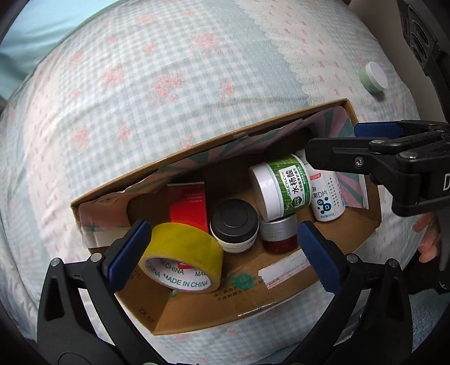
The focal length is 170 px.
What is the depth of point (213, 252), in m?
0.17
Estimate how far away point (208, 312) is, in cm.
14.4
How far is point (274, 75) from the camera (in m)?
0.23
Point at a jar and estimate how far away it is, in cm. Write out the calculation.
Pixel: (235, 223)
Edges: (210, 220), (257, 231)
Apparent size = sqrt((257 - 210)**2 + (231 - 220)**2) = 48 px
Actual size ~ 5.4 cm
Depth = focal length * actual size / apparent size = 170 * 5.4 / 48 = 19.1 cm
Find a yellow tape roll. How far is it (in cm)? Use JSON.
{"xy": [182, 257], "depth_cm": 14.2}
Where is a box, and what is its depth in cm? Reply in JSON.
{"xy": [242, 294], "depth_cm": 15.7}
